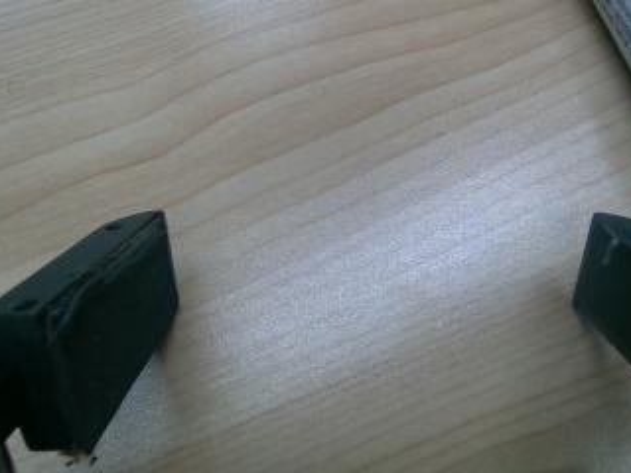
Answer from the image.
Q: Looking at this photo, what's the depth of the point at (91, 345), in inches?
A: 2.6 inches
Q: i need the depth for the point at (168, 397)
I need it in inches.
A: 3.7 inches
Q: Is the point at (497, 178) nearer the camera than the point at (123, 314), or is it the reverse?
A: The point at (123, 314)
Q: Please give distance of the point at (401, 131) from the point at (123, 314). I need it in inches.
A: 3.3 inches
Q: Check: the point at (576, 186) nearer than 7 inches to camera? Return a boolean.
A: True
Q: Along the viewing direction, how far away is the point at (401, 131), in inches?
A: 4.6 inches
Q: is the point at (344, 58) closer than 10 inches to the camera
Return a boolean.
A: True
